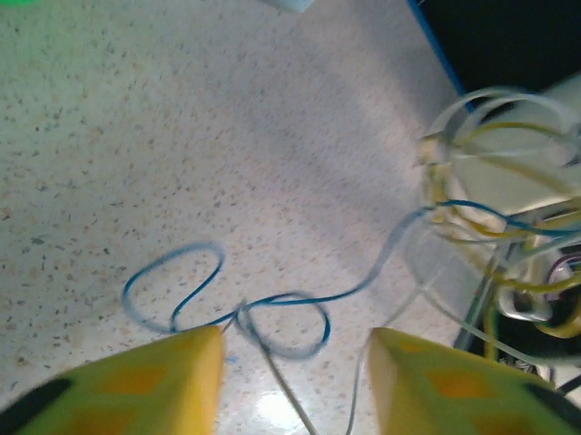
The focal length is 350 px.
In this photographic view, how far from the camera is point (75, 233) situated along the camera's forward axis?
172 mm

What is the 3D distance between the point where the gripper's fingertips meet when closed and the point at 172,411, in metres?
0.038

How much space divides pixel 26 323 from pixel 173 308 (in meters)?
0.064

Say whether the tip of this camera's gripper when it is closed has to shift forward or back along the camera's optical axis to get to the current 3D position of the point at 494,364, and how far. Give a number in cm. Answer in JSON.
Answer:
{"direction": "back", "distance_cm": 2.3}

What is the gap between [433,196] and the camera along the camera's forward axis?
0.401m

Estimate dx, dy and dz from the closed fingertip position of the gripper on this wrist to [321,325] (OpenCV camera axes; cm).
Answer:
(2.1, 4.2, 15.5)

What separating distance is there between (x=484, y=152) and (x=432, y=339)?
0.243 m

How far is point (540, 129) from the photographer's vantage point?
38.2cm

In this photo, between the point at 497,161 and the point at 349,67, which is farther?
the point at 497,161

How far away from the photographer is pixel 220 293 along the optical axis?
0.686ft

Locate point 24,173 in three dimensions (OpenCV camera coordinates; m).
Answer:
(-0.126, -0.021, 0.166)

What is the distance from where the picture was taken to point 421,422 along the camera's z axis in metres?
0.061

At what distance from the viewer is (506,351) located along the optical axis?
0.355m

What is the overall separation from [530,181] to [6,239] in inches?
18.82

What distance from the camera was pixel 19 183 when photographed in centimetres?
16.4

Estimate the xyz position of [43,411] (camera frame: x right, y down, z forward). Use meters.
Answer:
(-0.039, 0.031, 0.055)

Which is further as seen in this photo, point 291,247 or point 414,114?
point 414,114

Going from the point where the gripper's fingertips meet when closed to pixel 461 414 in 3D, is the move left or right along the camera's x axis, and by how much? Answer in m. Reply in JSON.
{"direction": "right", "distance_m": 0.026}

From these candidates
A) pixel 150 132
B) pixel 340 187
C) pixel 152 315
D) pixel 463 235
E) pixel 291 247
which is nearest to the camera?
pixel 152 315

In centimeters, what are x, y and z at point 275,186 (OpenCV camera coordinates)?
(-1.1, -2.3, 26.1)

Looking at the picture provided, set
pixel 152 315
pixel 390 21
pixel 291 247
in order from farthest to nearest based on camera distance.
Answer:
1. pixel 390 21
2. pixel 291 247
3. pixel 152 315

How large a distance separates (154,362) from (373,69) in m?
0.408

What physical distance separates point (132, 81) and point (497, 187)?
1.364 ft

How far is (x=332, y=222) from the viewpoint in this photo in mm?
287

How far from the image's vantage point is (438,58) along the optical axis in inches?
21.49

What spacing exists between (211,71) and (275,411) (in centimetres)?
23.2
